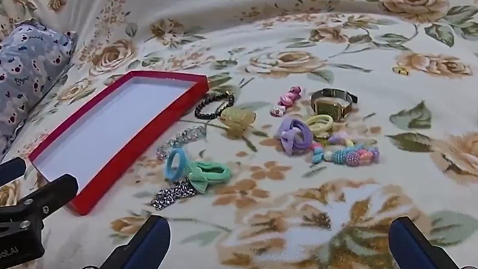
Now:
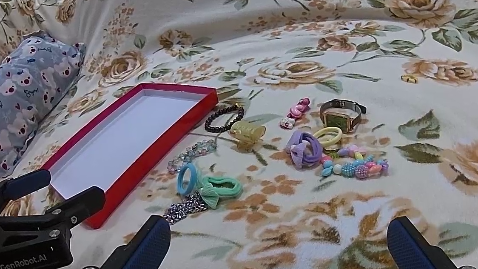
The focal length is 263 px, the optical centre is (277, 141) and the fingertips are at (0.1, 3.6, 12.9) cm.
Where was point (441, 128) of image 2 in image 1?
[432, 119]
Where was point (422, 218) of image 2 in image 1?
[413, 206]
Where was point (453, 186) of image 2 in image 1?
[445, 175]
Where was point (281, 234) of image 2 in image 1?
[271, 219]
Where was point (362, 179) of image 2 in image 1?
[353, 166]
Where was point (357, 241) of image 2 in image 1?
[348, 227]
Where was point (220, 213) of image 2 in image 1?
[209, 198]
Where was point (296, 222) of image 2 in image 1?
[286, 208]
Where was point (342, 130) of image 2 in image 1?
[332, 118]
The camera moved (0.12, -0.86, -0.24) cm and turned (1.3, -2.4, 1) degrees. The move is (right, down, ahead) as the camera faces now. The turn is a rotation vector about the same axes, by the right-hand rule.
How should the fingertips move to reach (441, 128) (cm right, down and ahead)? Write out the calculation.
Same point in image 1: (432, 119)
Lens distortion: too large to triangulate
Depth by eye ≈ 27.7 cm
Right of the camera ≈ 20.1 cm
Down from the camera ≈ -1.6 cm
Offset = (right, down, depth) - fingertips = (20.1, -1.6, 27.7) - (0.1, 3.6, 12.9) = (20.0, -5.2, 14.8) cm
If I closed now, would that point be between the fingertips? no
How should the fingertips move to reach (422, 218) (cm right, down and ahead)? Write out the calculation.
Same point in image 1: (413, 206)
Lens distortion: too large to triangulate
Depth by eye ≈ 18.6 cm
Right of the camera ≈ 11.9 cm
Down from the camera ≈ 6.4 cm
Offset = (right, down, depth) - fingertips = (11.9, 6.4, 18.6) - (0.1, 3.6, 12.9) = (11.8, 2.8, 5.7) cm
If I closed now, would that point be between the fingertips? no
